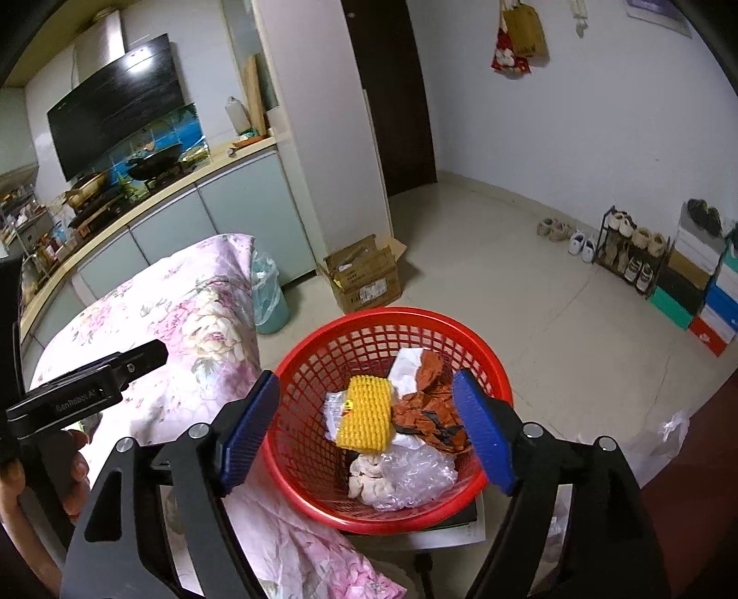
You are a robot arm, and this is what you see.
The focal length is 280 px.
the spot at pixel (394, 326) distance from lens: 11 inches
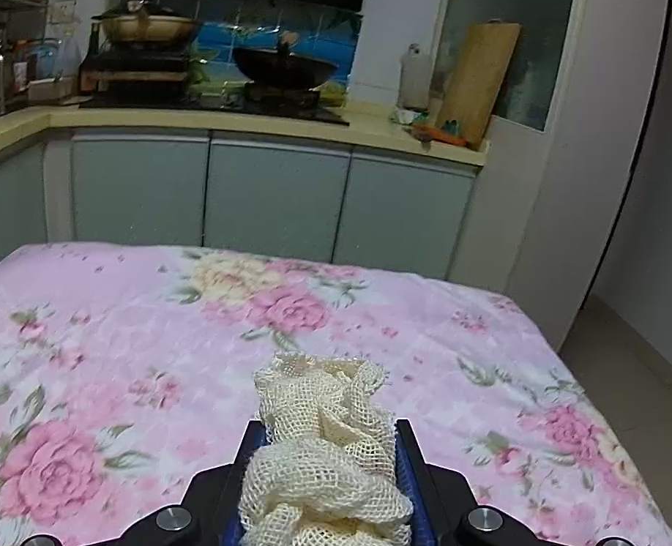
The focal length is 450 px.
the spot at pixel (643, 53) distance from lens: 34 inches
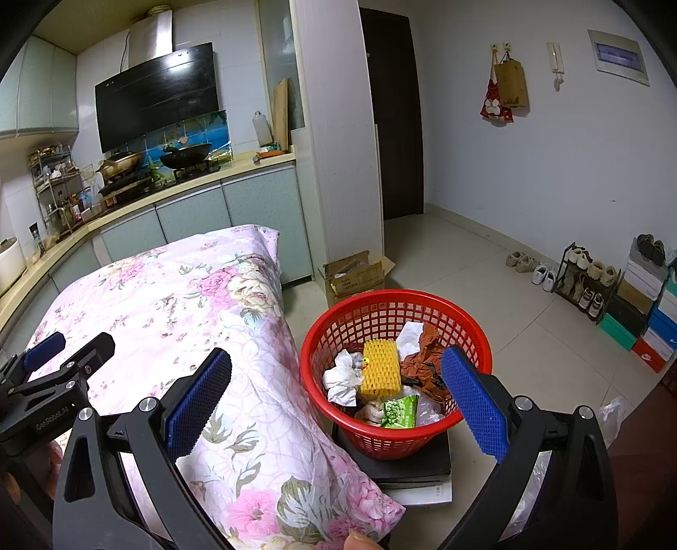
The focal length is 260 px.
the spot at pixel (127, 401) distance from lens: 8 inches
